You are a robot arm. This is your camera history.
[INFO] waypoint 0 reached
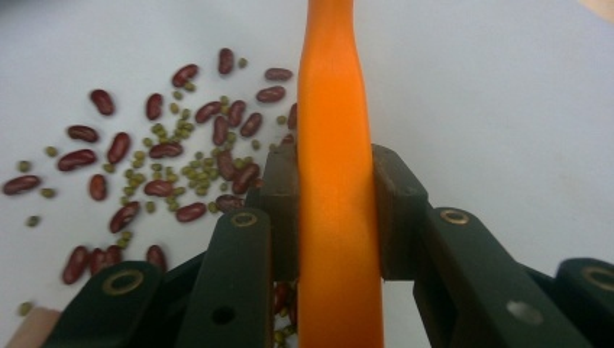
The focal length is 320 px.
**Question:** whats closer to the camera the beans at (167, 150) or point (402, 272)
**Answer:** point (402, 272)

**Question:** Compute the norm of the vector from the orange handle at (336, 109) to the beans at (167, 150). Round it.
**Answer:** approx. 0.11 meters

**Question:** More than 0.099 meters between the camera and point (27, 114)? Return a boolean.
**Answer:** true

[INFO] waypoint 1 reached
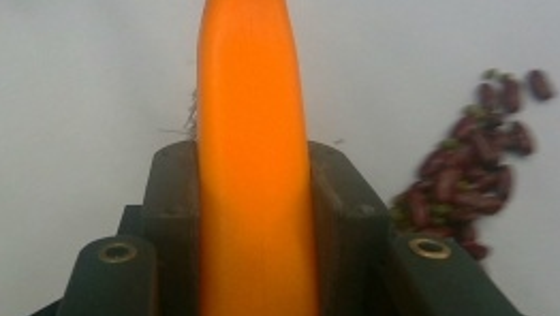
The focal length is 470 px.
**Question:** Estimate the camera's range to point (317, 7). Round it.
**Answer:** approx. 0.25 meters

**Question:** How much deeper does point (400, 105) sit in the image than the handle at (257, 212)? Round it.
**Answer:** approx. 0.14 meters

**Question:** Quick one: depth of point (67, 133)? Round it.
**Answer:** approx. 0.21 meters

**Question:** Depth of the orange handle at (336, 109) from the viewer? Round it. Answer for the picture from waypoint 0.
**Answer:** approx. 0.08 meters

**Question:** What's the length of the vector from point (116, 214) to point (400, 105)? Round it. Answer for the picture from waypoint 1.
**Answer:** approx. 0.14 meters

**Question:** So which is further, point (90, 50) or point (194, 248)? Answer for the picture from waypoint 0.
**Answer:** point (90, 50)

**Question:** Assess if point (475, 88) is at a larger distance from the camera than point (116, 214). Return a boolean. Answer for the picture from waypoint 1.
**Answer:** true

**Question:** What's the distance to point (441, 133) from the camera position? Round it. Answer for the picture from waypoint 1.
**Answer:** approx. 0.21 meters

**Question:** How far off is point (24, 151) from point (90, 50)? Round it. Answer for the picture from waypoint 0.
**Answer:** approx. 0.06 meters

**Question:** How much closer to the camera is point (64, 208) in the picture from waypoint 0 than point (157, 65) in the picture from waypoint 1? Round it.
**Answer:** 0.09 meters

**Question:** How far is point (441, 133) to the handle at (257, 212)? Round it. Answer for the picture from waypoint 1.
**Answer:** approx. 0.16 meters

